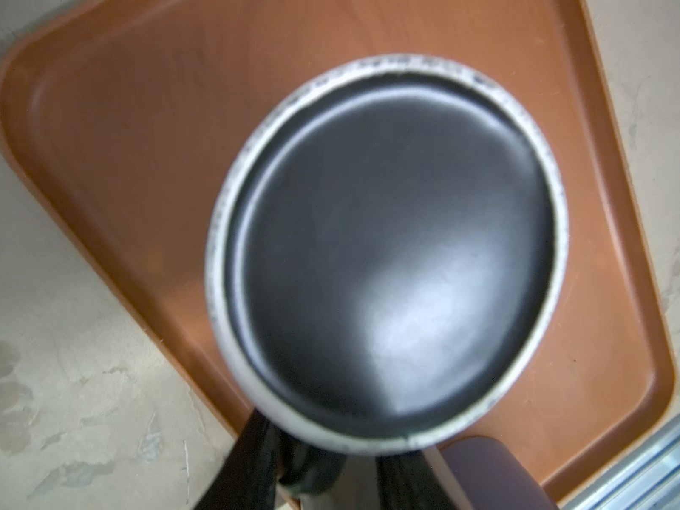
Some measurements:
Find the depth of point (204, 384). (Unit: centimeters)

approx. 15.1 cm

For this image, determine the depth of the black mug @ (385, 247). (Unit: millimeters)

approx. 64 mm

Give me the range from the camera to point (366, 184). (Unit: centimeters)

approx. 6.2 cm

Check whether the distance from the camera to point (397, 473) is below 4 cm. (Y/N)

N

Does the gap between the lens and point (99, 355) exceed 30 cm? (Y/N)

N

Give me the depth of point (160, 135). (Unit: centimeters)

approx. 12.9 cm

